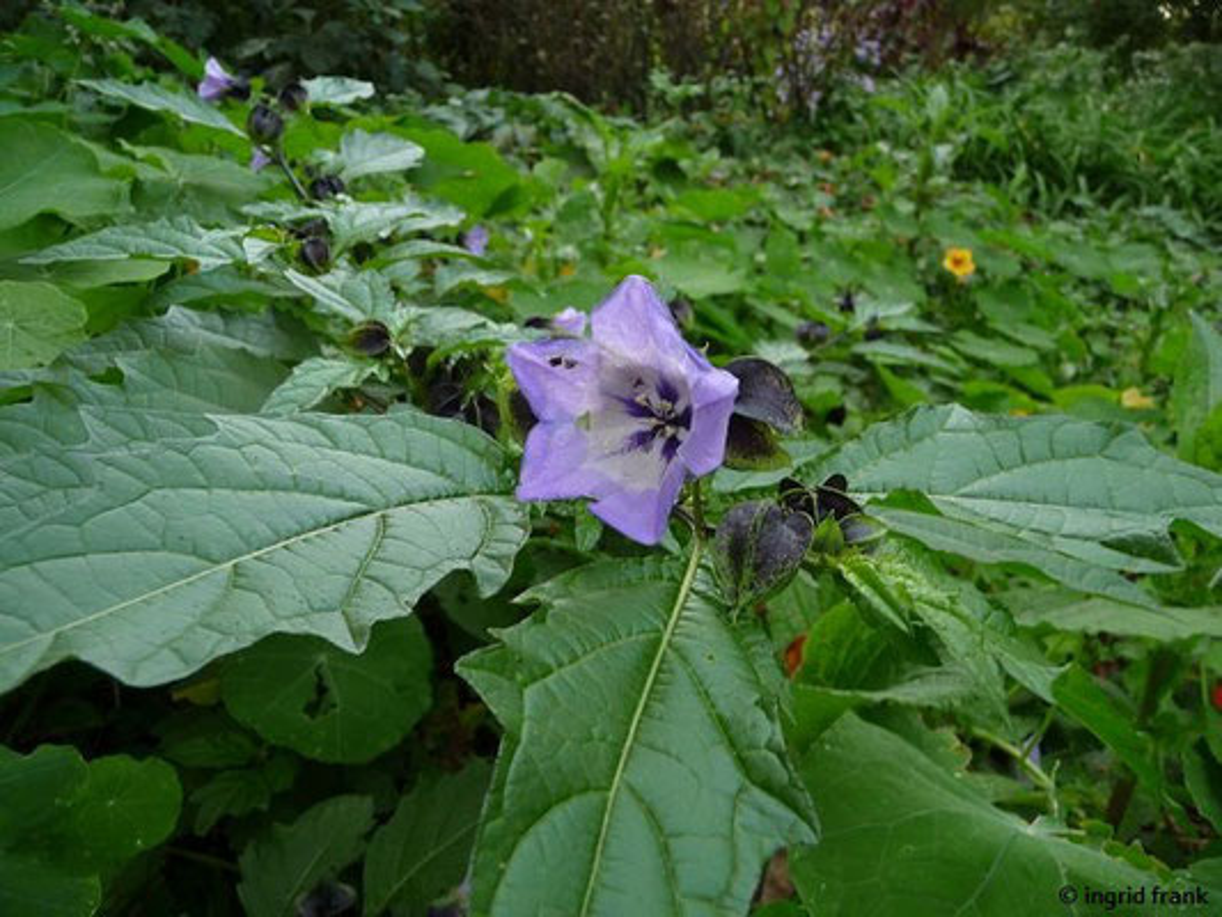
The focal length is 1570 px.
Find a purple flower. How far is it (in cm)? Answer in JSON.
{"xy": [622, 413], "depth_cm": 24.5}
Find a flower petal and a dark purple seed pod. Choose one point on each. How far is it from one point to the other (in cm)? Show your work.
Flower petal: at (709, 420), depth ≈ 22.8 cm
Dark purple seed pod: at (760, 549), depth ≈ 23.2 cm
Offset across the image ≈ 2.0 cm
Depth offset = 23.2 − 22.8 = 0.4 cm
Straight-line distance = √(offset across the image² + depth offset²) = √(2.0² + 0.4²) = 2.0 cm
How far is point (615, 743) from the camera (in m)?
0.210
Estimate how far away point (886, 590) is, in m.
0.232
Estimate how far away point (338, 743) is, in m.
0.308
